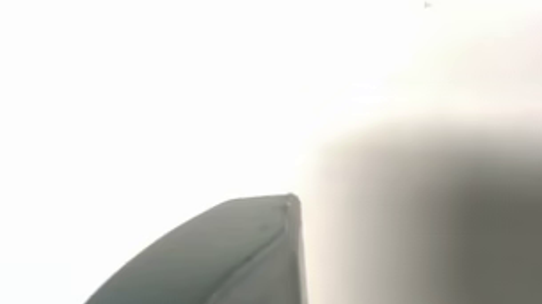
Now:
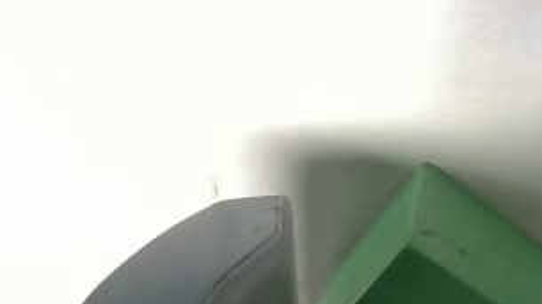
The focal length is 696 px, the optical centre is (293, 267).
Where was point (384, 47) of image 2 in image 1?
out of view
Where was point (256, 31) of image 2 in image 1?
out of view
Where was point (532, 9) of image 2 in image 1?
out of view
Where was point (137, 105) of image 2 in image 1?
out of view
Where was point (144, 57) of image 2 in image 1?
out of view
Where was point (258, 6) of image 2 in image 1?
out of view
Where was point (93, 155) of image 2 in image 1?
out of view
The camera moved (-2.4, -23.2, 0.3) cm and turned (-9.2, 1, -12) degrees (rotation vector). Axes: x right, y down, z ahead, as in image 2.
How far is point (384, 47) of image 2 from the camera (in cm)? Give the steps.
In image 1: out of view, so can't triangulate
Depth: about 14.2 cm
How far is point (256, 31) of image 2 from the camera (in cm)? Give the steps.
In image 1: out of view, so can't triangulate
Depth: about 14.7 cm
